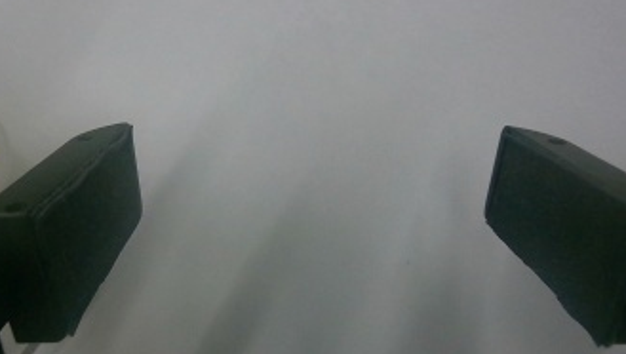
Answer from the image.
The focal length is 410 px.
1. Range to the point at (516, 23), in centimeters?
15.8cm
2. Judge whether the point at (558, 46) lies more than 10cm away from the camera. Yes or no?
yes
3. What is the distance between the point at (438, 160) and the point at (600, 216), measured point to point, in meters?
0.065m
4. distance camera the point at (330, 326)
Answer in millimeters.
114mm
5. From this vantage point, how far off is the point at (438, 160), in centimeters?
13.5cm
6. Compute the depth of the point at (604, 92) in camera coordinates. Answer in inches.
5.5in
